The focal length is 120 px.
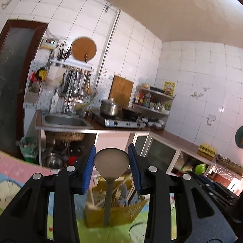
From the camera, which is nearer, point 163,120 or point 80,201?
point 80,201

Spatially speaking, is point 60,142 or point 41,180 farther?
point 60,142

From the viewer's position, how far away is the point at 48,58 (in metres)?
1.027

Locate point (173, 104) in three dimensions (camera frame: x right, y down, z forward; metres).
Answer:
(1.002, -0.321, 2.026)

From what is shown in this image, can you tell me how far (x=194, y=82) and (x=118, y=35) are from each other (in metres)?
1.539

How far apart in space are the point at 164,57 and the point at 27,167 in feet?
9.237

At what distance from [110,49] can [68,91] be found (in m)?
0.898

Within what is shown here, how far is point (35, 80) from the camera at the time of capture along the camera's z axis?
0.942 meters

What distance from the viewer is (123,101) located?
1935mm

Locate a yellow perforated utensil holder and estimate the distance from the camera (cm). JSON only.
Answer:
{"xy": [117, 213], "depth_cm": 22.9}

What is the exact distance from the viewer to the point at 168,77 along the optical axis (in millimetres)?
2114

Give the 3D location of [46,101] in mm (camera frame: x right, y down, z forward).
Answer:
(-920, -247, 1194)

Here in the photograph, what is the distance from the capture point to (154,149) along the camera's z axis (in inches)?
65.53

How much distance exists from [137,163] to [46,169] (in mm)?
476

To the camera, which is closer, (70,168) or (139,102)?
(70,168)

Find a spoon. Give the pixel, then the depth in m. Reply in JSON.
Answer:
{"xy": [111, 164], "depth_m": 0.103}

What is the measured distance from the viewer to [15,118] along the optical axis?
0.982 meters

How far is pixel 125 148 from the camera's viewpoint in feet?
5.224

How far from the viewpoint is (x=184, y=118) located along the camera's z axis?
186.1cm
